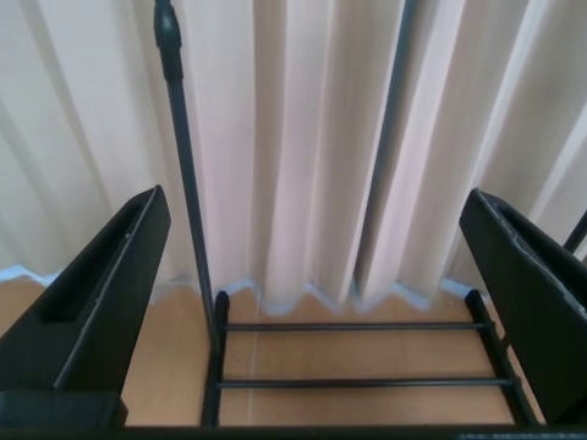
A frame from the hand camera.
nearer of the spot at pixel (455, 295) and the spot at pixel (569, 229) - the spot at pixel (569, 229)
point-to-point distance the spot at pixel (338, 315)–the spot at pixel (495, 49) - 78.9cm
the spot at pixel (363, 301) ↔ the spot at pixel (569, 229) distance - 58.5cm
camera range to the spot at pixel (54, 254) - 117.2cm
the spot at pixel (363, 301) depth estimate - 118.0cm
the spot at pixel (77, 18) distance to camera - 71.2cm
larger camera distance the spot at pixel (338, 315) or the spot at pixel (495, 49) - the spot at pixel (338, 315)
